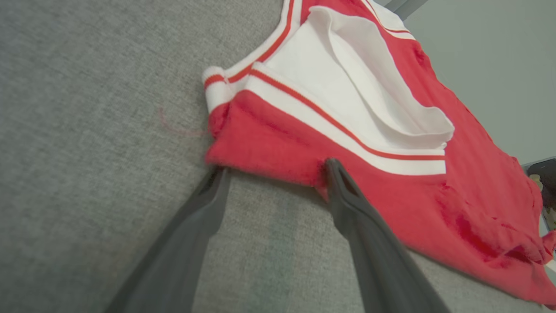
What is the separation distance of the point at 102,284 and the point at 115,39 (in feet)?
0.29

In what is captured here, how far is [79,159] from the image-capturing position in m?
0.07

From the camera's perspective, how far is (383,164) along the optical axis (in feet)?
0.48

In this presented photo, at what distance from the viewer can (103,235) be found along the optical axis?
7.1 centimetres

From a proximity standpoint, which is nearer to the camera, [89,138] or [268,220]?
[89,138]

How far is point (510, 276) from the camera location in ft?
0.66

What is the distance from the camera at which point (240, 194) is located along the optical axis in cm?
9.9

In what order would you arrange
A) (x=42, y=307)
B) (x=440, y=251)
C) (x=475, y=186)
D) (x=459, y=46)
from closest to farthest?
(x=42, y=307) → (x=440, y=251) → (x=475, y=186) → (x=459, y=46)

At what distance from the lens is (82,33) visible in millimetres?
83

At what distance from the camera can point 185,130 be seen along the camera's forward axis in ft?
0.31

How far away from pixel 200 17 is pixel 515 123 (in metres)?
1.03

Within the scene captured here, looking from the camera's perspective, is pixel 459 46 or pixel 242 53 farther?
pixel 459 46

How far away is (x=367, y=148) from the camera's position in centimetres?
14.2

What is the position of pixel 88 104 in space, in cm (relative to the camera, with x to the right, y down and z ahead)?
(-6.6, -1.8, 7.8)

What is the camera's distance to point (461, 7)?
1.684ft

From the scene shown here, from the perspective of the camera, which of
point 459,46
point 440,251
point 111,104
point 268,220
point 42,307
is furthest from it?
point 459,46

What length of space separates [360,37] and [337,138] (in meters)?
0.09

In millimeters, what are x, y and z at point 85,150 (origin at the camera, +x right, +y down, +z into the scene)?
(-63, -2, 74)

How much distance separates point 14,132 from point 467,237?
264 mm

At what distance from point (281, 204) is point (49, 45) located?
0.11 m

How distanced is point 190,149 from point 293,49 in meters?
0.09

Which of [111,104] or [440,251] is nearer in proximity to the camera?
[111,104]

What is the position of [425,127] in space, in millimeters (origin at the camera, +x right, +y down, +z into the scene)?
(111, -22, 177)
